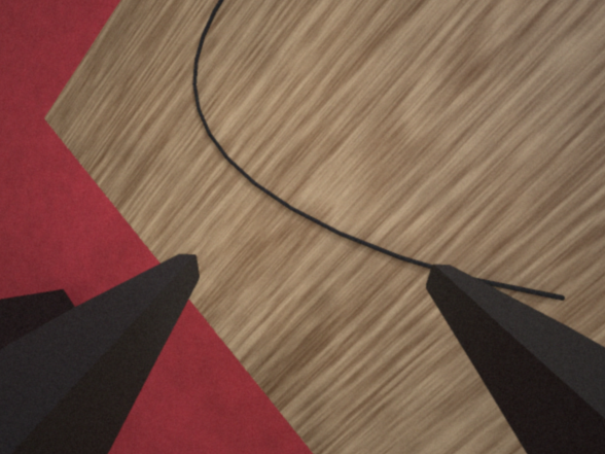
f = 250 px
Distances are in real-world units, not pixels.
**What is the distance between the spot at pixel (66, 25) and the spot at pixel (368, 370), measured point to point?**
178.7 centimeters

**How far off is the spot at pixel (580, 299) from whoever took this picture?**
13.5 centimeters

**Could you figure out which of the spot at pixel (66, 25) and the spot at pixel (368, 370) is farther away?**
The spot at pixel (66, 25)

